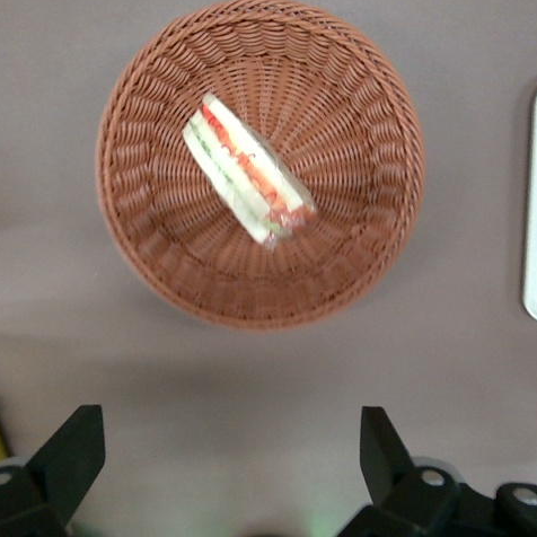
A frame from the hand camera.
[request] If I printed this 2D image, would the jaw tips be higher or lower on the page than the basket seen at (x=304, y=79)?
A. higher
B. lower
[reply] B
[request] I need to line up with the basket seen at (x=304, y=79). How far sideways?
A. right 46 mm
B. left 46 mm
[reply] A
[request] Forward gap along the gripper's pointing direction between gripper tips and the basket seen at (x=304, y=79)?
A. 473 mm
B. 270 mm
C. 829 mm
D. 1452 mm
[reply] B
